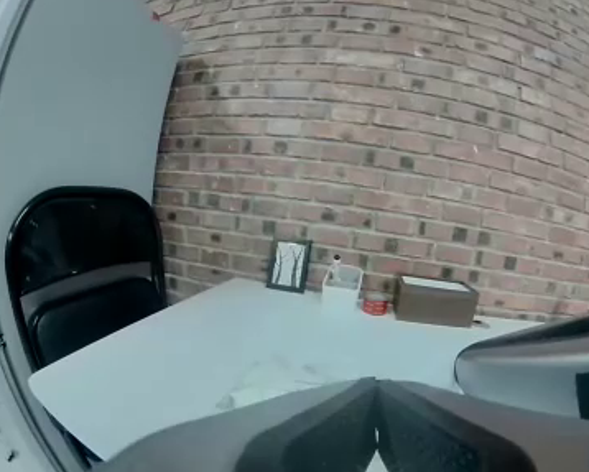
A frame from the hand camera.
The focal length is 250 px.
[INFO] the spot at 532,92 distance from the spot at 433,288 (centimeters): 68.3
[INFO] the spot at 292,38-the spot at 537,130 closer to camera: spot at 537,130
[INFO] more distant of the spot at 287,222 / the spot at 433,288: spot at 287,222
[INFO] direct distance the spot at 224,314–the spot at 292,38 (centimeters): 80.3
[INFO] the spot at 532,92 distance from lens (centimeters): 47.0
[INFO] depth reading for the spot at 224,314 (centimeters): 53.2
[INFO] the spot at 454,78 range from camera (centimeters): 55.1
[INFO] range the spot at 454,78 to the spot at 287,222 (centimeters): 64.7
